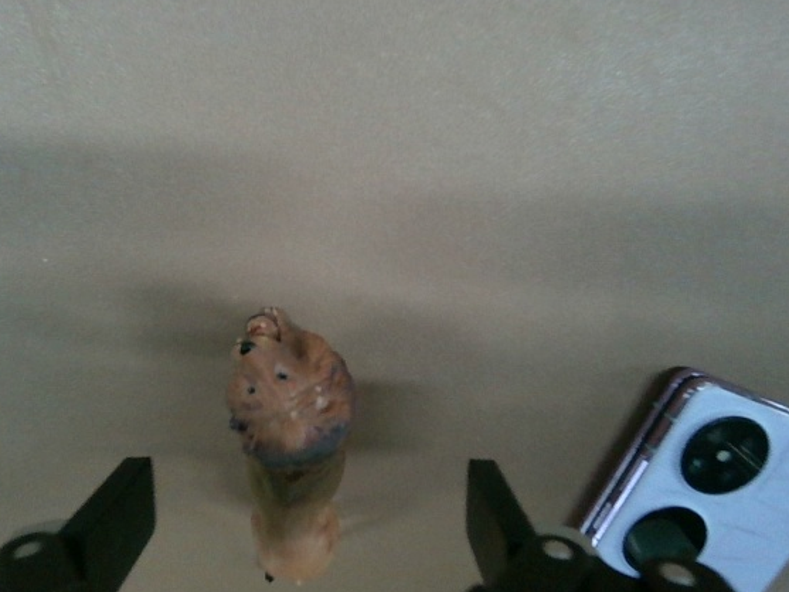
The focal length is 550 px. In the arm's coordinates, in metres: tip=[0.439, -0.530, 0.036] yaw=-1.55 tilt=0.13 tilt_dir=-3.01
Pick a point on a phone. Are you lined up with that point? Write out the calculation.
Phone: at (699, 483)
Spot straight below the gripper: (311, 494)
Gap right in the picture ≈ 0.139 m
Gap up in the picture ≈ -0.019 m
Picture right, in the arm's axes = (cos(yaw), sin(yaw)) = (cos(-1.55), sin(-1.55)) = (0.021, -1.000)
Picture up, in the arm's axes = (-sin(yaw), cos(yaw)) = (1.000, 0.021)
Move = gap right × picture right + gap up × picture up = 0.139 × (0.021, -1.000) + (-0.019) × (1.000, 0.021) = (-0.016, -0.139) m
Target = tip + move = (0.439, -0.530) + (-0.016, -0.139) = (0.423, -0.669) m
Distance to move = √((-0.016)² + (-0.139)²) = 0.140 m
Lined up (within 0.02 m)? 0.140 ≥ 0.02, so no
